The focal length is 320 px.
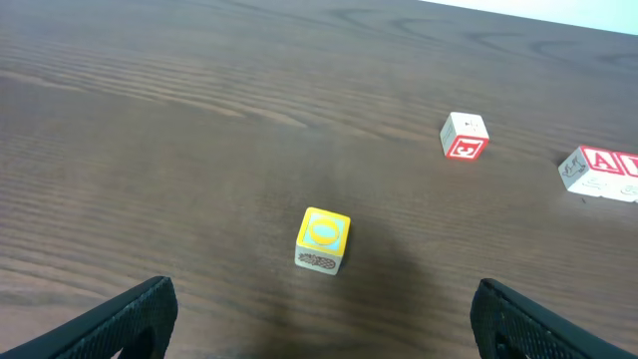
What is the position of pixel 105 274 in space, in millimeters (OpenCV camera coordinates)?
(-139, 61, 206)

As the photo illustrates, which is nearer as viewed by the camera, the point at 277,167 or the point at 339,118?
the point at 277,167

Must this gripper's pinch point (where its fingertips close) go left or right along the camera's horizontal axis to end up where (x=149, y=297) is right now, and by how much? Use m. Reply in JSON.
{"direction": "left", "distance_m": 0.043}

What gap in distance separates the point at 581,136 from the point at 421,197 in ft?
0.720

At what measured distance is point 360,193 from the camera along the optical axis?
267 millimetres

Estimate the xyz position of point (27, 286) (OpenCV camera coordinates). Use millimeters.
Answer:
(-181, 66, 197)

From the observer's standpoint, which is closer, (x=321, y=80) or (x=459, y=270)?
(x=459, y=270)

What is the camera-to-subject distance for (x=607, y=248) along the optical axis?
258mm

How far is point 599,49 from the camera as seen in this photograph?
482mm

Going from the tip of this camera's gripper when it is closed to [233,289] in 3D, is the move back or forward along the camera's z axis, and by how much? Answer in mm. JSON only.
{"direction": "forward", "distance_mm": 113}

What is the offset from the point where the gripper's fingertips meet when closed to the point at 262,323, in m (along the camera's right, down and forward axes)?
(-0.035, 0.054, 0.102)

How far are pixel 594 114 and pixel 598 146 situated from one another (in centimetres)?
6.1

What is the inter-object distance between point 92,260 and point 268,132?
16.7cm

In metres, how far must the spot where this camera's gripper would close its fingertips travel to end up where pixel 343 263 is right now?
0.135

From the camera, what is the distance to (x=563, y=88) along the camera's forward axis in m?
0.403

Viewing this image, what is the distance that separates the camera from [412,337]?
20.1 cm

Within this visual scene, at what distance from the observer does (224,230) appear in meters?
0.234

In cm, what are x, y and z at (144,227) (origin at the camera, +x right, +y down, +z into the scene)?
(-12.6, 3.4, 22.9)

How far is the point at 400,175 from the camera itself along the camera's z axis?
0.931 feet

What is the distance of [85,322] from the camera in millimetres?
65

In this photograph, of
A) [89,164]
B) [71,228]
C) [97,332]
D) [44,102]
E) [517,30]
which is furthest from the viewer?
[517,30]

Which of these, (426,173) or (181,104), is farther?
(181,104)

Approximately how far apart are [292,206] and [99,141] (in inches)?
6.98

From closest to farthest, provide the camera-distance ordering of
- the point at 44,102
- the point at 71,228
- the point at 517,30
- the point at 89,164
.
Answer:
the point at 71,228 < the point at 89,164 < the point at 44,102 < the point at 517,30

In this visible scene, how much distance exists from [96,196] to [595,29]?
0.733m

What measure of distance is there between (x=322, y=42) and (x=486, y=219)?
28.8cm

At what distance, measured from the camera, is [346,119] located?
0.324m
